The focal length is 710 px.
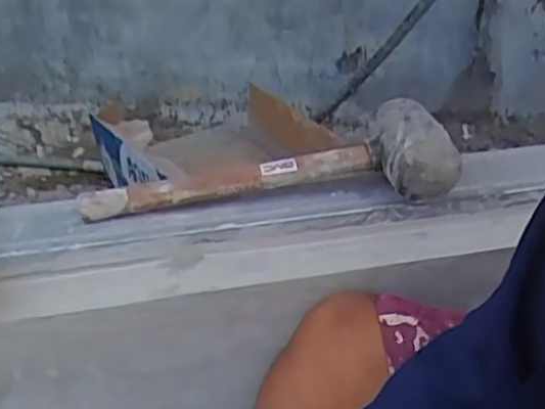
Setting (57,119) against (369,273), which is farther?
(57,119)

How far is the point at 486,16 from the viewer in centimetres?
123.6

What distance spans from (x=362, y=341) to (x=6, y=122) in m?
0.90

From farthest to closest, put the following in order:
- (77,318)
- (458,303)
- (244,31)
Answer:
(244,31) → (458,303) → (77,318)

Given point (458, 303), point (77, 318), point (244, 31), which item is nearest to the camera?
point (77, 318)

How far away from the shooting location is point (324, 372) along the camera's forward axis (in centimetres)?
49.4

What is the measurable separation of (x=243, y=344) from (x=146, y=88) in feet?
2.39

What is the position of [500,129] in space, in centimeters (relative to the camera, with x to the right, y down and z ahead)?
(43.7, -14.4, 133.7)

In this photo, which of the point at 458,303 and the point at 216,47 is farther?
the point at 216,47

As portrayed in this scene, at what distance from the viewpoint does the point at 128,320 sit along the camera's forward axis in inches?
21.04

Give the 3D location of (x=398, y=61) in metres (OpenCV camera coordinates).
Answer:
(0.221, -0.251, 1.237)

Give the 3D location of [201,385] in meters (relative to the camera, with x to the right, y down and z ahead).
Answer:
(-0.057, 0.148, 0.581)

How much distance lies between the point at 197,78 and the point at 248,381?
2.327 ft

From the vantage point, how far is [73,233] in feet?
1.82

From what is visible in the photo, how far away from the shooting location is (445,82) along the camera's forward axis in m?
1.32

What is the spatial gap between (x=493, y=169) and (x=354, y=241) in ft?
0.47

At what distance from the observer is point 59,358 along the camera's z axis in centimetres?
54.1

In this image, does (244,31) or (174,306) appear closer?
(174,306)

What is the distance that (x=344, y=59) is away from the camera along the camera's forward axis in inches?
48.34

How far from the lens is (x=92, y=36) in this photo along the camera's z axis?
115.7 centimetres

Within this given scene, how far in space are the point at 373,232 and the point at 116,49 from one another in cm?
74.2

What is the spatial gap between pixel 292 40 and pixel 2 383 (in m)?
0.80

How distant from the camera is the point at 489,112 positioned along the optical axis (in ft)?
4.33
